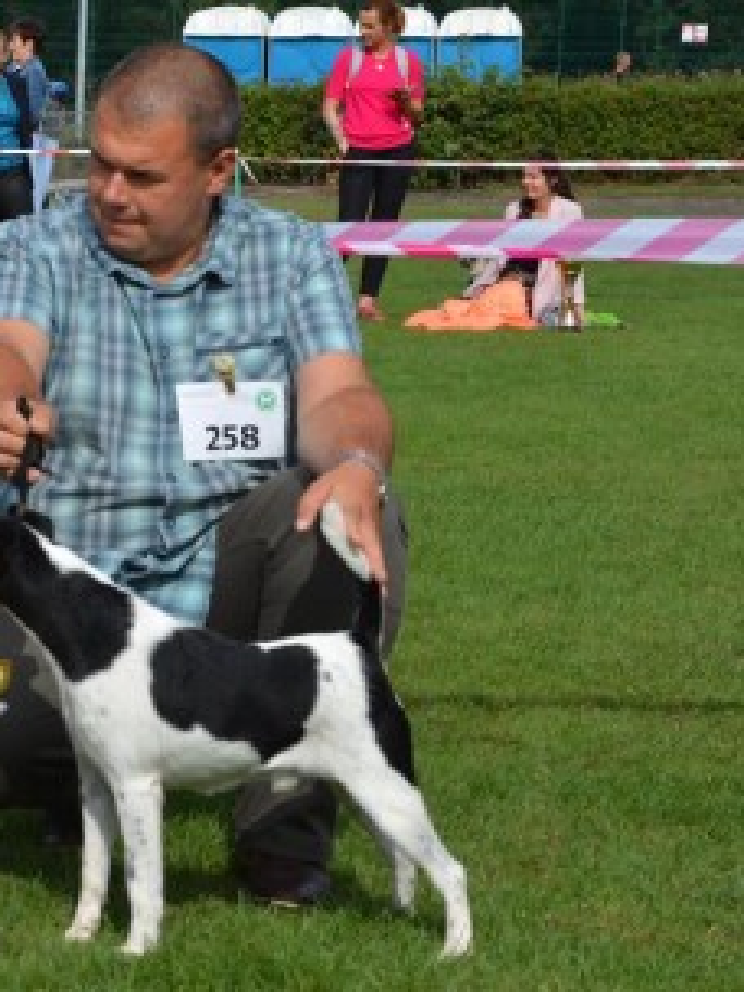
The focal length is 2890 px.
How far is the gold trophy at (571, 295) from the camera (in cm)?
1583.6
